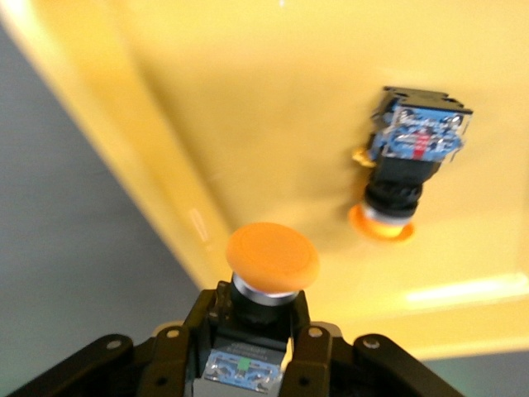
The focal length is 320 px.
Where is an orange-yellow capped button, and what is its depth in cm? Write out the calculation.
Location: (272, 259)
Opposite edges: (227, 247), (318, 270)
Size in the image = √((318 - 227)² + (270 - 247)²) = 94 px
Physical size ≈ 3.8 cm
Depth = focal length × physical size / size in the image = 320 × 3.8 / 94 = 12.9 cm
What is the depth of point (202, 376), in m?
0.135
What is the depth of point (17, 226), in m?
0.241
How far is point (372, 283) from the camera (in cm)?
25.0
